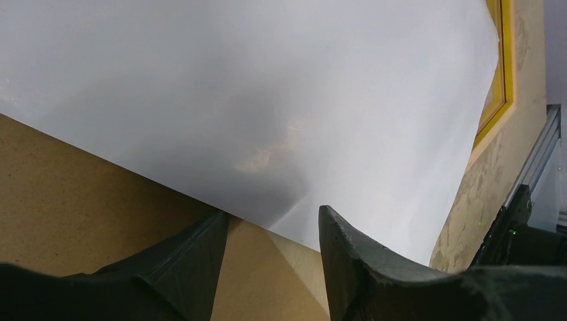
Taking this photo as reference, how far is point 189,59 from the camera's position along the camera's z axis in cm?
12.9

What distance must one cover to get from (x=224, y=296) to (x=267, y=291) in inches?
1.16

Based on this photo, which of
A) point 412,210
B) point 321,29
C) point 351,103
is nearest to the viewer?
point 321,29

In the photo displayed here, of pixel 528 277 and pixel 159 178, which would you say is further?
pixel 159 178

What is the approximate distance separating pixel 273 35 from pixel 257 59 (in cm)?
1.7

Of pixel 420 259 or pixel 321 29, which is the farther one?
pixel 420 259

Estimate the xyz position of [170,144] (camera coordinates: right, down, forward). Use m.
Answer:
(-0.054, -0.008, 0.131)

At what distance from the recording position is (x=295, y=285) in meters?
0.193

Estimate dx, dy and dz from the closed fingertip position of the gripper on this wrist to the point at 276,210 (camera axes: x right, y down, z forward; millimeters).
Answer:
(1, 3, 23)

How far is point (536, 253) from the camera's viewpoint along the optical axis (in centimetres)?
39.6

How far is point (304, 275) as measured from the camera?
0.646 ft

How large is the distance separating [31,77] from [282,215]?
130mm

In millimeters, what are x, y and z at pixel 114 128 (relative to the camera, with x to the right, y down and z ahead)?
(-71, -14, 117)

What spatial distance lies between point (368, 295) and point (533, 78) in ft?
1.815

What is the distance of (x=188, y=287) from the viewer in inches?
3.33

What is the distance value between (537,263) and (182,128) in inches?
19.53

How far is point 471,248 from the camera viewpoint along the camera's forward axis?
386 millimetres

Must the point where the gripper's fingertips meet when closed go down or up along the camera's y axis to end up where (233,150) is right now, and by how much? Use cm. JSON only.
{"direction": "up", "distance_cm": 3.1}

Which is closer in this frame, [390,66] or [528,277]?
[528,277]

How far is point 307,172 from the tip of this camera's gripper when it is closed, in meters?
0.043

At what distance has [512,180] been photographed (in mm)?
451

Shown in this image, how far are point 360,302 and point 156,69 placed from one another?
0.117m

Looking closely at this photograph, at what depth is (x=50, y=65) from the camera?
102 mm

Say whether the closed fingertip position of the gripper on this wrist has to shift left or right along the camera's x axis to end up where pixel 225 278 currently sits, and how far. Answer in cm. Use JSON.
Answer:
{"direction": "left", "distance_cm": 2.7}

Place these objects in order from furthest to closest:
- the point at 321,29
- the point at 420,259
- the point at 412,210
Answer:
1. the point at 420,259
2. the point at 412,210
3. the point at 321,29

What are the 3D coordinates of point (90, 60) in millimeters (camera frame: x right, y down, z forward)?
(-75, -39, 108)

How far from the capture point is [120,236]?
125mm
